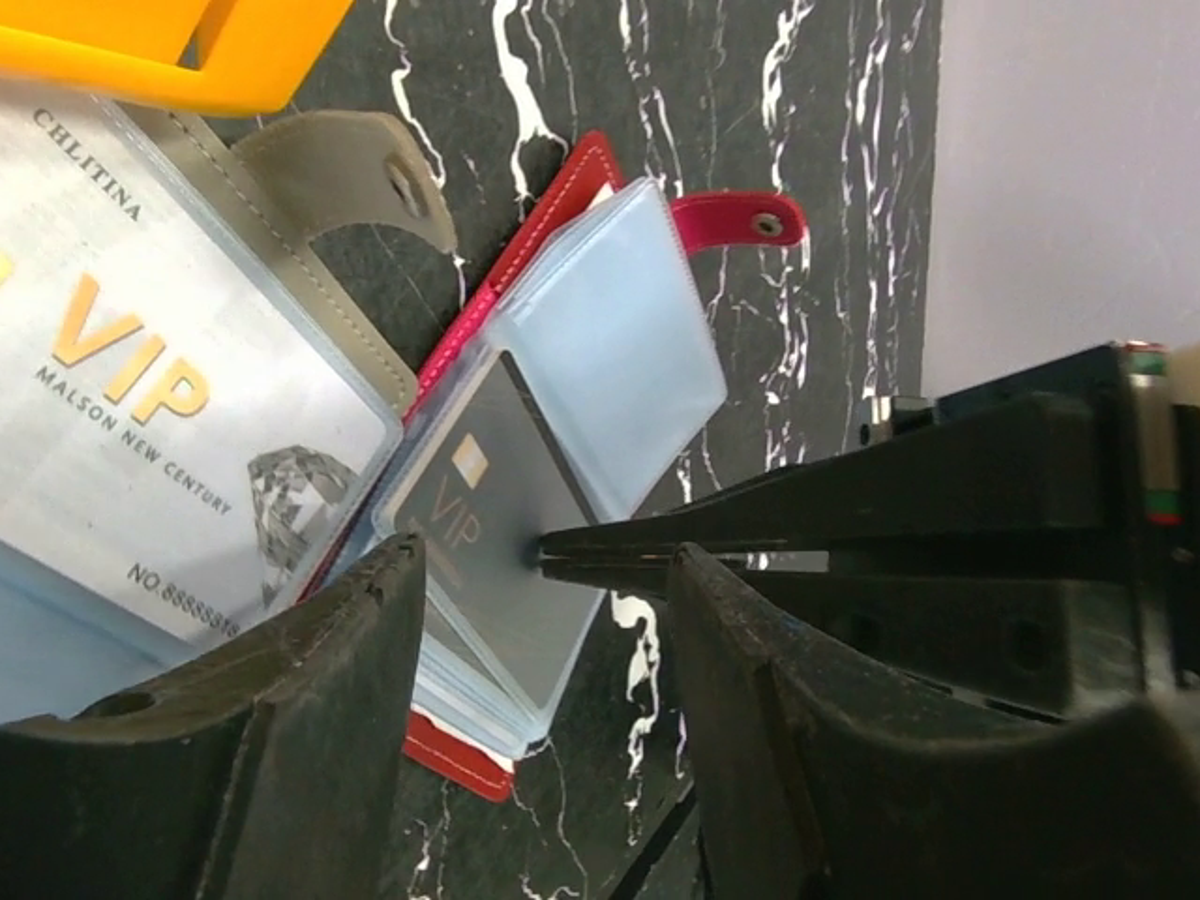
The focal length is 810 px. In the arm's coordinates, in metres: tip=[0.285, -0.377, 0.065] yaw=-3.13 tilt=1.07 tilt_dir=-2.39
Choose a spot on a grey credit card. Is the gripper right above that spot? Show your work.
Grey credit card: at (490, 492)
Going straight down, the gripper lands at: (401, 515)
Offset right in the picture: about 0.028 m
Offset up in the picture: about -0.001 m
Picture right, in the arm's axes = (cos(yaw), sin(yaw)) = (cos(-3.13), sin(-3.13)) = (-1.000, -0.012)
Picture up, in the arm's axes = (-sin(yaw), cos(yaw)) = (0.012, -1.000)
Move = offset right * picture right + offset up * picture up = 0.028 * (-1.000, -0.012) + (-0.001) * (0.012, -1.000) = (-0.028, 0.001) m
Target = tip + move = (0.285, -0.377) + (-0.028, 0.001) = (0.257, -0.376) m
Length of the move = sqrt((-0.028)^2 + 0.001^2) = 0.028 m
Lined up (within 0.02 m)? 0.028 >= 0.02, so no
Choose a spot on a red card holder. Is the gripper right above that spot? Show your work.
Red card holder: at (726, 216)
Going straight down, the gripper lands at: (401, 515)
Offset right in the picture: about 0.121 m
Offset up in the picture: about 0.065 m
Picture right, in the arm's axes = (cos(yaw), sin(yaw)) = (cos(-3.13), sin(-3.13)) = (-1.000, -0.012)
Picture up, in the arm's axes = (-sin(yaw), cos(yaw)) = (0.012, -1.000)
Move = offset right * picture right + offset up * picture up = 0.121 * (-1.000, -0.012) + 0.065 * (0.012, -1.000) = (-0.120, -0.066) m
Target = tip + move = (0.285, -0.377) + (-0.120, -0.066) = (0.165, -0.443) m
Length of the move = sqrt((-0.120)^2 + (-0.066)^2) = 0.137 m
Lined up (within 0.02 m)? 0.137 >= 0.02, so no
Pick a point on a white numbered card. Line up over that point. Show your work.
White numbered card: at (42, 355)
Going straight down, the gripper lands at: (401, 515)
Offset right in the picture: about -0.065 m
Offset up in the picture: about 0.040 m
Picture right, in the arm's axes = (cos(yaw), sin(yaw)) = (cos(-3.13), sin(-3.13)) = (-1.000, -0.012)
Picture up, in the arm's axes = (-sin(yaw), cos(yaw)) = (0.012, -1.000)
Move = offset right * picture right + offset up * picture up = -0.065 * (-1.000, -0.012) + 0.040 * (0.012, -1.000) = (0.065, -0.039) m
Target = tip + move = (0.285, -0.377) + (0.065, -0.039) = (0.350, -0.416) m
Length of the move = sqrt(0.065^2 + (-0.039)^2) = 0.076 m
Lined up before the move (within 0.02 m)? 0.076 >= 0.02, so no
